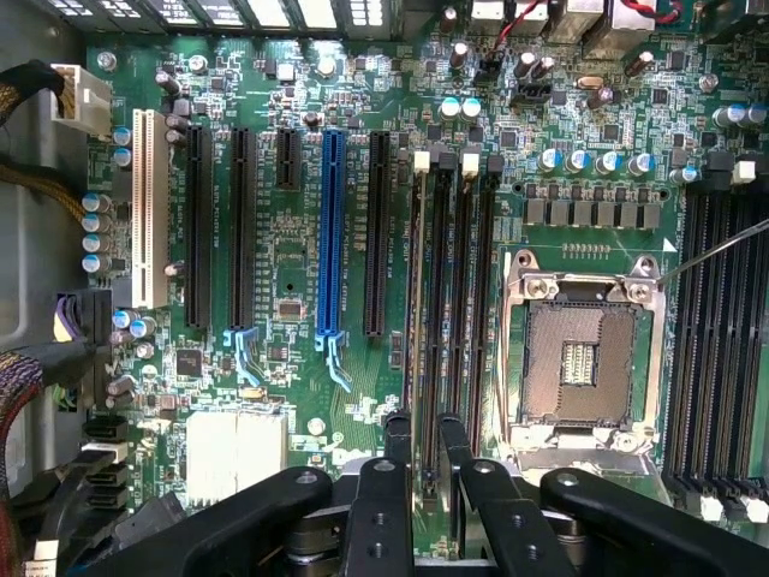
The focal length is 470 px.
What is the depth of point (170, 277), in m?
0.217
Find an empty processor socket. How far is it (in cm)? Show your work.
Position in the image: (583, 362)
Endpoints: (574, 426), (583, 301)
Size in the image = √((583 − 574)² + (426 − 301)²) = 125 px
True size ≈ 5.8 cm
Depth = focal length × true size ÷ size in the image = 470 × 5.8 ÷ 125 = 21.8 cm
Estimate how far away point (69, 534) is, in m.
0.200
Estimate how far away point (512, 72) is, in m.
0.210
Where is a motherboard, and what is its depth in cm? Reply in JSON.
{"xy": [288, 299], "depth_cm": 21.9}
